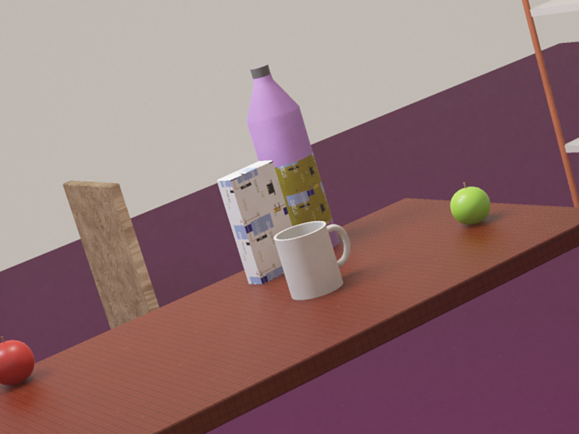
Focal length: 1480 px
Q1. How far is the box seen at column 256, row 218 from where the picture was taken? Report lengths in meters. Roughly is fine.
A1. That's 2.3 m.

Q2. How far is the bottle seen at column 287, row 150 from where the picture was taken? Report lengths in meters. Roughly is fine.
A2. That's 2.3 m.

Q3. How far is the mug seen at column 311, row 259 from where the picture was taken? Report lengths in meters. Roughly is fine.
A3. That's 2.1 m.

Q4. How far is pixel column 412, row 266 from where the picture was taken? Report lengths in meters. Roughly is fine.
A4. That's 2.2 m.

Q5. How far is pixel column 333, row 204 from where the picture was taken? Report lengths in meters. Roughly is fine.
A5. That's 6.1 m.

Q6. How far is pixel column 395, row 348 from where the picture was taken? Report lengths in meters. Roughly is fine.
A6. That's 4.1 m.

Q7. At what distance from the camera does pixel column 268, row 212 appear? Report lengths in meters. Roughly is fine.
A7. It's roughly 2.3 m from the lens.

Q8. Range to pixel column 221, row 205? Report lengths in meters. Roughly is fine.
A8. 6.7 m from the camera.

